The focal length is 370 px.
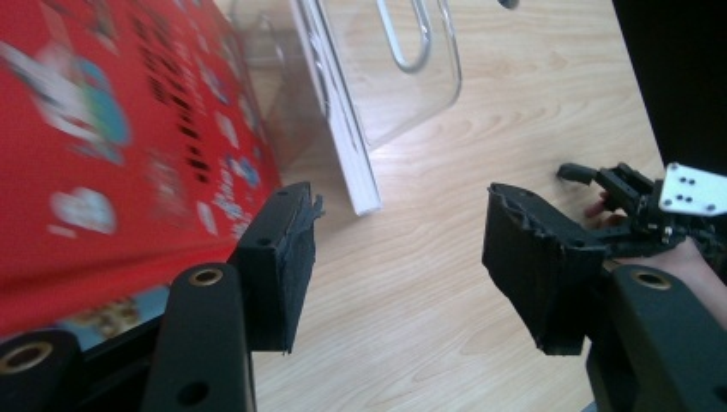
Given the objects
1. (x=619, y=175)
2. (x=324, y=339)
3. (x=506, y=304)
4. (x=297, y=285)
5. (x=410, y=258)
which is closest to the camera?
(x=297, y=285)

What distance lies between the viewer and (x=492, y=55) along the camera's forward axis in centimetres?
45.3

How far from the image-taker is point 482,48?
0.446 meters

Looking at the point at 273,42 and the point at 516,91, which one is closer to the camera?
the point at 273,42

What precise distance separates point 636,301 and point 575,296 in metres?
0.013

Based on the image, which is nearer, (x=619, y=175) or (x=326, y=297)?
(x=326, y=297)

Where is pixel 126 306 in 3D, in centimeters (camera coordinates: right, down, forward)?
(-11.1, 4.7, 17.3)

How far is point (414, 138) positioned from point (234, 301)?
33.6 cm

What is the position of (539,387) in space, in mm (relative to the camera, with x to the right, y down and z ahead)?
(191, 197, 402)

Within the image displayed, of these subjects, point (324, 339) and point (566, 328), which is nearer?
point (566, 328)

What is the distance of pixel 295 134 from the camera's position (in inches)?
10.42

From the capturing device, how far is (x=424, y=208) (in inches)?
14.63

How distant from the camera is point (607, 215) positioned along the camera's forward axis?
466mm

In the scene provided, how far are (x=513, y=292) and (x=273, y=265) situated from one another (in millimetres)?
58

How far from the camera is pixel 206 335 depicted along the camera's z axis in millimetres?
56

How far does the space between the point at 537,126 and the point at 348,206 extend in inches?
11.29

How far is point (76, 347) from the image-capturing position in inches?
2.18

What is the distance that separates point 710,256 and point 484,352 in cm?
25.3

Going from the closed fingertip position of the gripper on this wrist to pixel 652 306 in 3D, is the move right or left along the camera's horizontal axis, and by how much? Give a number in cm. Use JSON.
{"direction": "right", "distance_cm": 3.7}

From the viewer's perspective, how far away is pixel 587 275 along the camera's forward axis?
0.235 ft

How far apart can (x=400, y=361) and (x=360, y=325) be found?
0.052 metres

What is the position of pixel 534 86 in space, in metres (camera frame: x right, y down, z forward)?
(0.220, -0.154, 0.478)

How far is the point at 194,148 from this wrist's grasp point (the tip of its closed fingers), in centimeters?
10.1

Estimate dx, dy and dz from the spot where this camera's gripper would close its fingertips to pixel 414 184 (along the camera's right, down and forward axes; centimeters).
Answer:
(4.0, -2.3, 25.9)

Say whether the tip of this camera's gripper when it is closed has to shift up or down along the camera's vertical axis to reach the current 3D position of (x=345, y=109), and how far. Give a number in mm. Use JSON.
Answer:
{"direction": "up", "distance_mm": 57}

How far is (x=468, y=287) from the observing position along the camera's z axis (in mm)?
380

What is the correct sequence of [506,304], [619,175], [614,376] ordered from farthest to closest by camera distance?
[619,175] → [506,304] → [614,376]
